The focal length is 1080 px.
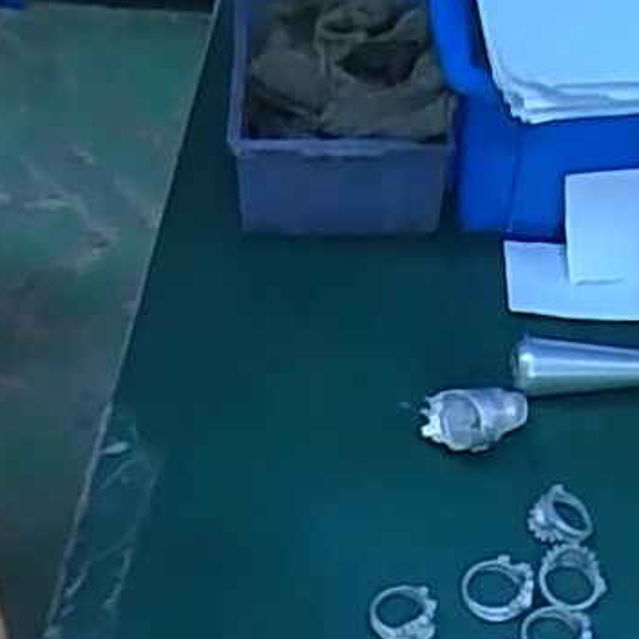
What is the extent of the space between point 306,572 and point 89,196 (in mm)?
1425

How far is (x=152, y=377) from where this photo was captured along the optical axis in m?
0.44

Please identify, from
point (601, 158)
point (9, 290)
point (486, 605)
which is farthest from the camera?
point (9, 290)

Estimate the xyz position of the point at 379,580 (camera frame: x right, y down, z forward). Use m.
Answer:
(0.020, 0.087, 0.354)

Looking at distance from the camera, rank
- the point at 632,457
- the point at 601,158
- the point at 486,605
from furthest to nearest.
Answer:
the point at 601,158, the point at 632,457, the point at 486,605

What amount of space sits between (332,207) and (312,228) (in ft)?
0.06

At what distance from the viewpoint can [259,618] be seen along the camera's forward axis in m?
0.35

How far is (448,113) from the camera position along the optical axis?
0.43 meters

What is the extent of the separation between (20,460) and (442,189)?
42.67 inches

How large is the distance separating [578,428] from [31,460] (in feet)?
3.68

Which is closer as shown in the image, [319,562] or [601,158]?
[319,562]

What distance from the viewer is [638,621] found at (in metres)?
0.35

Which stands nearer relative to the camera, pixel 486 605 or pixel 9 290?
pixel 486 605

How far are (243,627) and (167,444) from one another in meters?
0.08

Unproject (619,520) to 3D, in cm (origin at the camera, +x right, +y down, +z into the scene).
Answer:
(10.7, 7.1, 37.4)

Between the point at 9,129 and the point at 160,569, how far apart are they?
5.468 feet

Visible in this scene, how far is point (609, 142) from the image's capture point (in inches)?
17.49

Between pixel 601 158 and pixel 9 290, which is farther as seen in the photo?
pixel 9 290

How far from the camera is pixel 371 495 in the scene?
1.254 feet

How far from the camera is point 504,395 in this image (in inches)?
15.64

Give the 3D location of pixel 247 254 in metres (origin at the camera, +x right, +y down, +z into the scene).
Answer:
(-0.032, -0.029, 0.487)

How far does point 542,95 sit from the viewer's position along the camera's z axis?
380 mm

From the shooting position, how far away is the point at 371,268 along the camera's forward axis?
0.48 m
